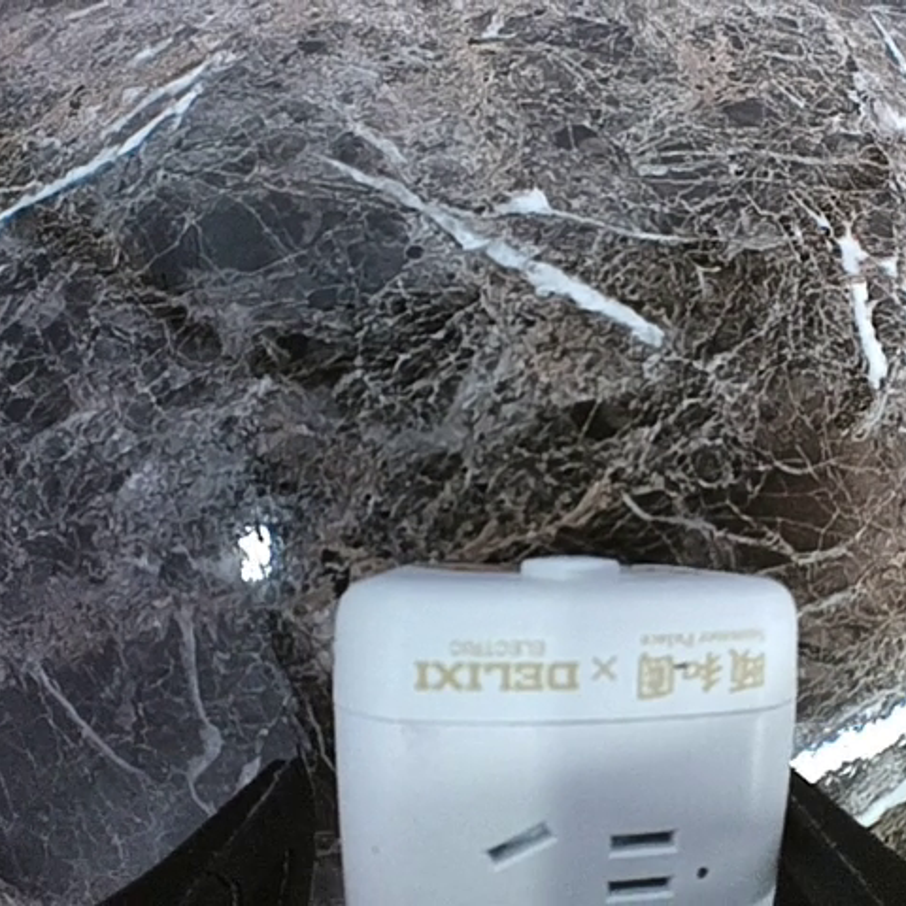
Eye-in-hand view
Input: To center the white power strip at (565, 731) on the gripper's axis, what sideways and vertical motion is required?
Output: Right 0.003 m, up 0.029 m
Input: distance camera the white power strip at (565, 731)
Output: ~0.071 m
